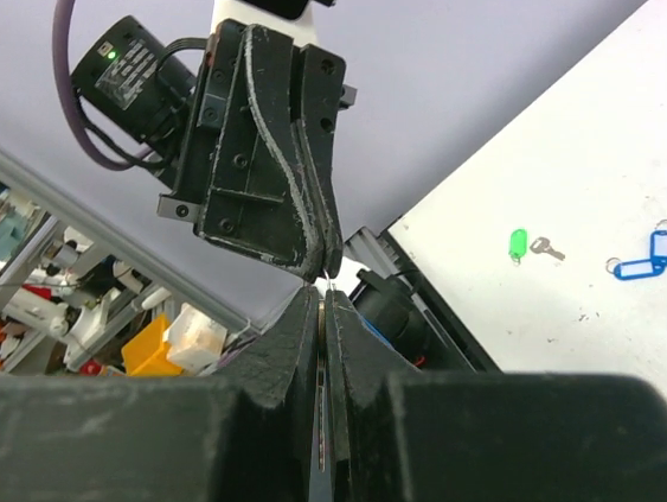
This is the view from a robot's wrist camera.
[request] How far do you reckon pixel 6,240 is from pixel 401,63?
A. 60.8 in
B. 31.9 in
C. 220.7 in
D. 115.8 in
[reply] D
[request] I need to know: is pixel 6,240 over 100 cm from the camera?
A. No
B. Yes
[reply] B
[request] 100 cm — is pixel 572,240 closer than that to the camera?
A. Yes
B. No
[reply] A
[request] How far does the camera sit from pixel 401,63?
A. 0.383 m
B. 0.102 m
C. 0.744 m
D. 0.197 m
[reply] C
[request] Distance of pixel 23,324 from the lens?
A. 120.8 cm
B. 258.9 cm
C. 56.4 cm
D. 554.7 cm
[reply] B
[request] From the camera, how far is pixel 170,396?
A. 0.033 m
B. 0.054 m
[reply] A
